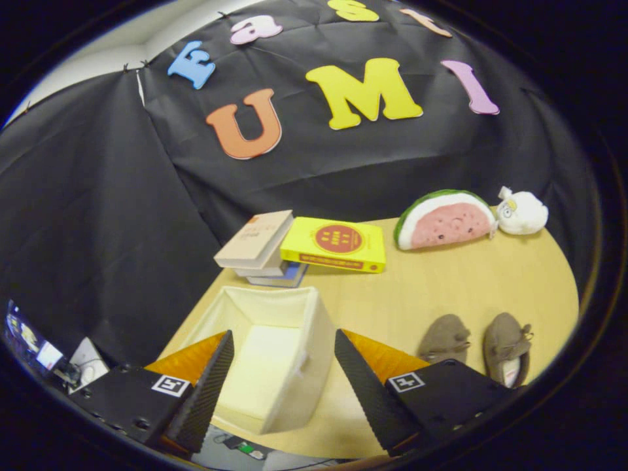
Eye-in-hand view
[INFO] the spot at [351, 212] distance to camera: 846 millimetres
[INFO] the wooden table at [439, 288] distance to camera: 397 millimetres
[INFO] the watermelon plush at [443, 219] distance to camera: 464 millimetres
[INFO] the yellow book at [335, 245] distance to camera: 520 millimetres
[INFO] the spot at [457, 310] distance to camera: 326 millimetres
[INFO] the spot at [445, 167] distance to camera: 656 millimetres
